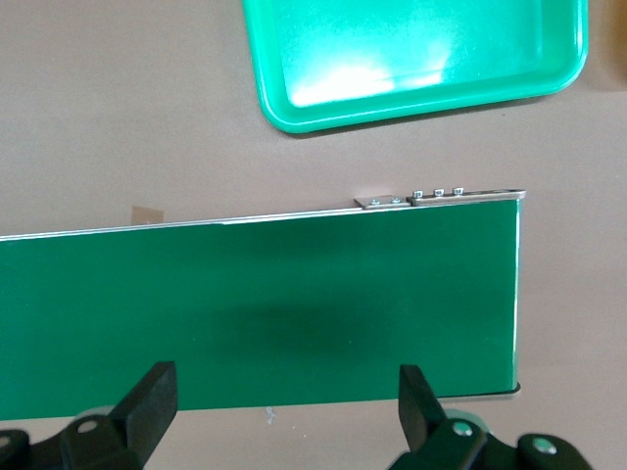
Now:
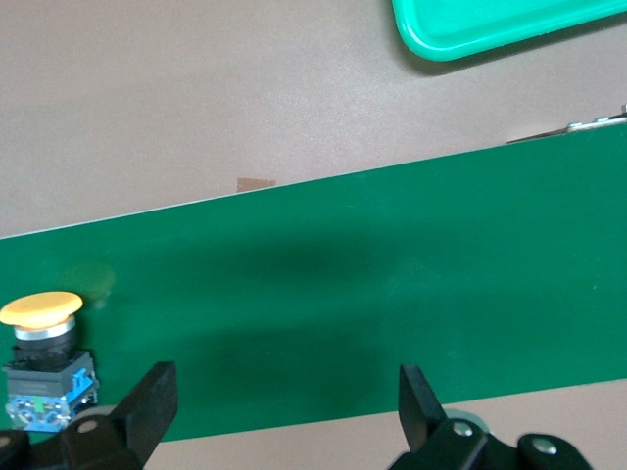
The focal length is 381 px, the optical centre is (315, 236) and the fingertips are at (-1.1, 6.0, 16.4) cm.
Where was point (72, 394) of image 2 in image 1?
out of view
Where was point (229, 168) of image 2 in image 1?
[125, 197]
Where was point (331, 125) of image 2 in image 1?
[210, 170]
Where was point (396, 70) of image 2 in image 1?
[263, 132]
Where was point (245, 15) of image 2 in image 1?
[138, 73]
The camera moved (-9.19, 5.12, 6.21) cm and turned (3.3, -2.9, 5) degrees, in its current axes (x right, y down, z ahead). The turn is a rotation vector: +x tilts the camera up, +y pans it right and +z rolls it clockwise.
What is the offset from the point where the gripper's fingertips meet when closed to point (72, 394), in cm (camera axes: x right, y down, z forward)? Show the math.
In image 1: out of view, so can't triangulate
Estimated depth ≈ 22.3 cm
Right of the camera ≈ -14.4 cm
Down from the camera ≈ 9.4 cm
Offset = (right, down, depth) - fingertips = (-14.4, 9.4, 22.3) - (-1.1, 6.0, 16.4) = (-13.3, 3.4, 5.9) cm
Between the fingers? no
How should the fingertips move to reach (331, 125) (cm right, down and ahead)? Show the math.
In image 1: (210, 170)
Lens distortion: small
Corrected for the turn = (210, 170) rotated by (-3.3, 2.9, -5) degrees = (227, 201)
Disparity in x = 227 - 331 = -104 px
Pixels from centre = 227 - 315 = -88 px
Depth = (focal length · move right - pixels from centre · move ahead) / disparity = (381 · (-9.19) - (-88) · 6.21) / (-104) = (-3501.39 - (-546.48)) / (-104) = -2954.91 / (-104) = 28.4 cm
Right of the camera = (x - centre x) · depth / focal length = (331 - 315) · 28.4 / 381 = 1.2 cm
Down from the camera = (y - centre y) · depth / focal length = (125 - 236) · 28.4 / 381 = -8.3 cm
Offset = (right, down, depth) - fingertips = (1.2, -8.3, 28.4) - (-1.1, 6.0, 16.4) = (2.3, -14.3, 12.0) cm
Between the fingers? no
